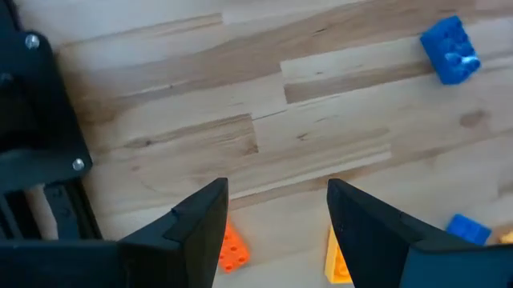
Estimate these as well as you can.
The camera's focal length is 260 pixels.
For alignment with the blue block located at [446, 41], the direction of travel is right.
Relative to the gripper's fingertips, the orange block located at [234, 256] is positioned 4 cm to the left, 15 cm down and 12 cm forward.
For the TCP to aim directly at the orange-yellow brick located at [335, 269], the required in-plane correction is 8 cm to the right and 18 cm down.
Looking down the gripper's axis, the fingertips are behind the blue block located at [446, 41] by 19 cm.
In the gripper's forward direction, the gap from the tips to the orange-yellow brick located at [335, 269] measures 13 cm.
